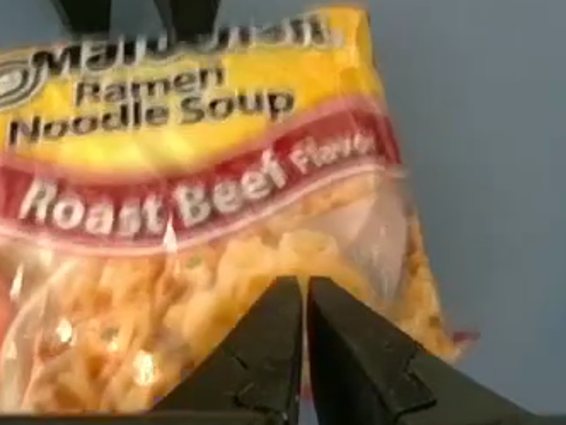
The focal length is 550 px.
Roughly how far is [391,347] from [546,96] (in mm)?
126

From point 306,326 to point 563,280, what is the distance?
9.1 cm

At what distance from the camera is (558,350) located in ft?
0.480

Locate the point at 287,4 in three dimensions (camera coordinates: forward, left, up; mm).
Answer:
(178, -1, 68)

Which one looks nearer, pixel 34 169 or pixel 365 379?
pixel 365 379

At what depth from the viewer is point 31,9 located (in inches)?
6.91

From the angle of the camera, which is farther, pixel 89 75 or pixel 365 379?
pixel 89 75

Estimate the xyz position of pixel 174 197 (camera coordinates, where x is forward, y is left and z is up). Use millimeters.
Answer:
(115, 23, 3)

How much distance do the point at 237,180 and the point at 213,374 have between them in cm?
5.7

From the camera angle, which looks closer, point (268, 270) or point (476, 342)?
point (268, 270)

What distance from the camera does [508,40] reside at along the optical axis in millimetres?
176

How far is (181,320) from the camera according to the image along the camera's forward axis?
108 millimetres

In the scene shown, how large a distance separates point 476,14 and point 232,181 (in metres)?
0.111

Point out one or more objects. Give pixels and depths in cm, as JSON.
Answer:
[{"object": "red-trimmed Roast Beef noodle packet", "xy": [164, 215], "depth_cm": 11.3}]

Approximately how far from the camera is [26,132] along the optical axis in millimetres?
121

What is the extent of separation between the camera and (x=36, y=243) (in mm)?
111

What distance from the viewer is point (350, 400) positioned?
0.076 metres

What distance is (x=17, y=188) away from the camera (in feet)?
0.378
